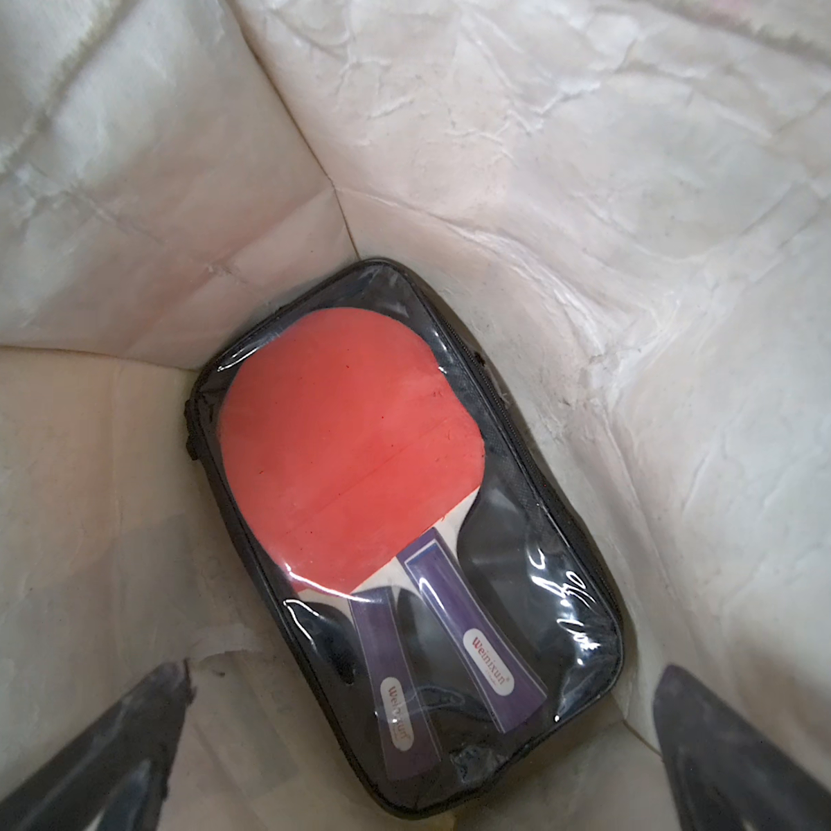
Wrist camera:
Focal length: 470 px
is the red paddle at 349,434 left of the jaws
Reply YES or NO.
YES
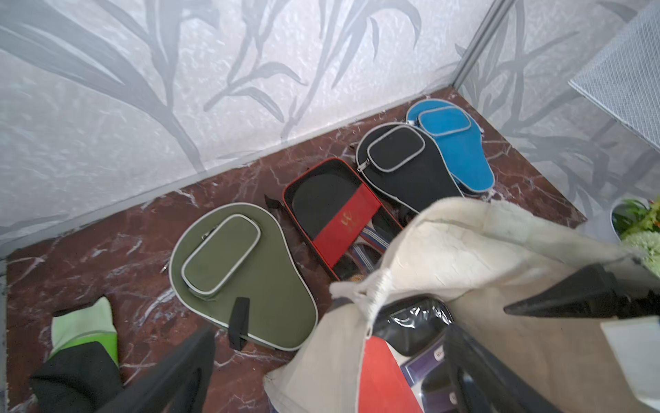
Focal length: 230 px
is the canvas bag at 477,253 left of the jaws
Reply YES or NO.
NO
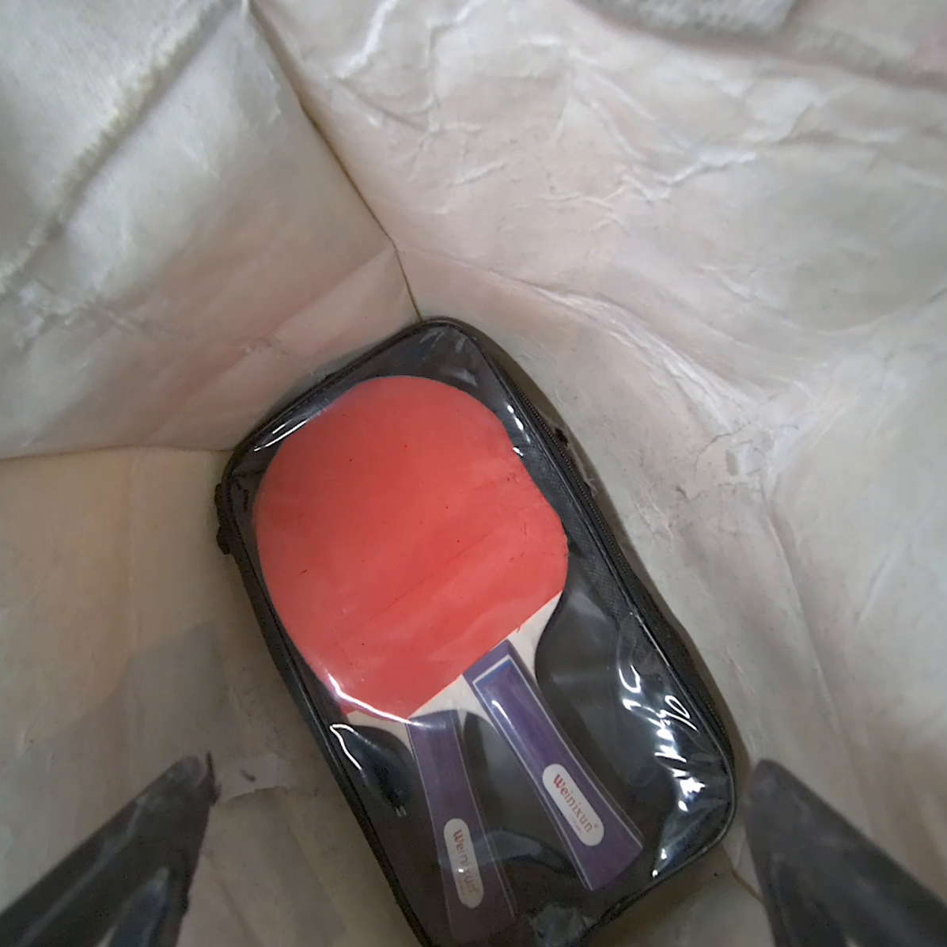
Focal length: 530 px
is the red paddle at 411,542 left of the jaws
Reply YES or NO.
YES
